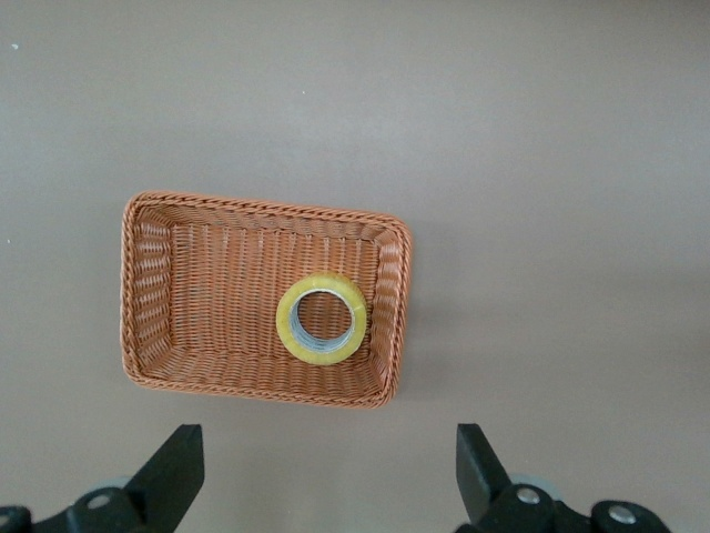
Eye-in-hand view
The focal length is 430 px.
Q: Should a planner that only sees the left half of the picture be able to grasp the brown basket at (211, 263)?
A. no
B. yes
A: B.
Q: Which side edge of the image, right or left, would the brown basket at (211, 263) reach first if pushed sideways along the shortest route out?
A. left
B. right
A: A.
